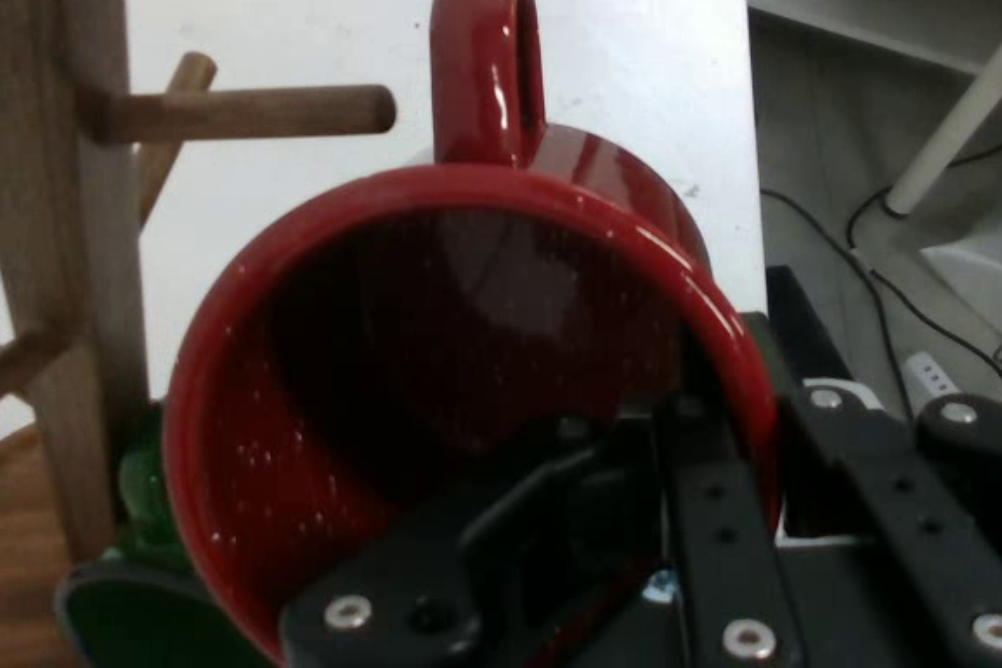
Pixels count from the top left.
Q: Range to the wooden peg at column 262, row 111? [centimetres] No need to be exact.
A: About 19 cm.
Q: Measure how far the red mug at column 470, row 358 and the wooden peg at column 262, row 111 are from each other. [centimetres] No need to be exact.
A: About 7 cm.
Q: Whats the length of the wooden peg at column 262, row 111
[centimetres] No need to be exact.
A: About 6 cm.
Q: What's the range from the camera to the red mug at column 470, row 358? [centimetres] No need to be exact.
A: About 22 cm.
